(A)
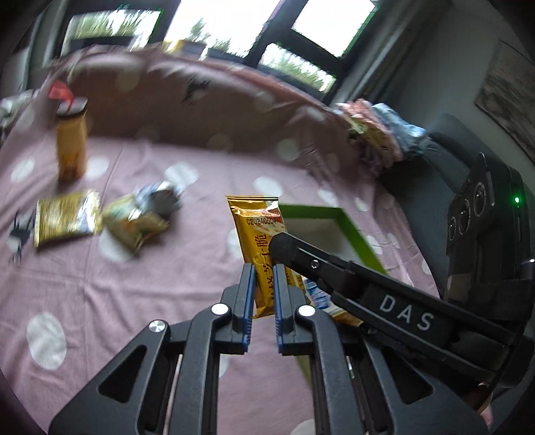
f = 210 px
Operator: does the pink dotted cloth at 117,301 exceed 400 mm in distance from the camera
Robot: nope
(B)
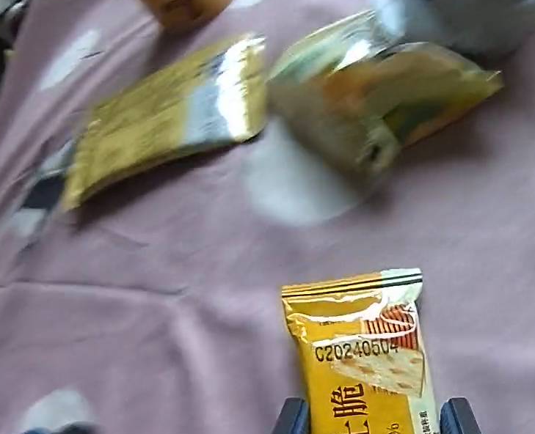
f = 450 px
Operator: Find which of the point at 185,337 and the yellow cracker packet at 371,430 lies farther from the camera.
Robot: the point at 185,337
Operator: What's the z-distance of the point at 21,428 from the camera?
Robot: approximately 194 mm
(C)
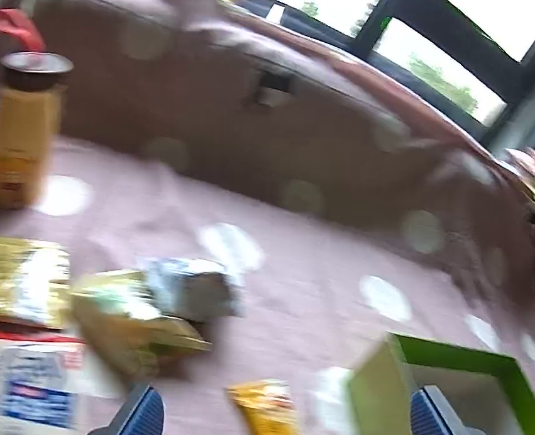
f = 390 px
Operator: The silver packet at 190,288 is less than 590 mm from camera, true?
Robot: yep
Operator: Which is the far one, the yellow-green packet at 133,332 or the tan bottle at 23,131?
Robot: the tan bottle
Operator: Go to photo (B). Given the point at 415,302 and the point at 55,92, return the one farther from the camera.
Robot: the point at 55,92
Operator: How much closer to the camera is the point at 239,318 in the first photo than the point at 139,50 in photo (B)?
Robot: 245 mm
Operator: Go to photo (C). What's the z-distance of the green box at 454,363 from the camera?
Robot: approximately 318 mm
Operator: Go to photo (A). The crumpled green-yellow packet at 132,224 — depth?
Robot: approximately 228 mm
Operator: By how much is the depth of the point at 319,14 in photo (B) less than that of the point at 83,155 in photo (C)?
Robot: 184 mm
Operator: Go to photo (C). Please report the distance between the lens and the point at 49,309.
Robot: approximately 242 mm
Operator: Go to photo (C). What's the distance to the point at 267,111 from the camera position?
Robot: approximately 528 mm
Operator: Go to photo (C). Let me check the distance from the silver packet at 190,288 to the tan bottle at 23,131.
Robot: approximately 201 mm
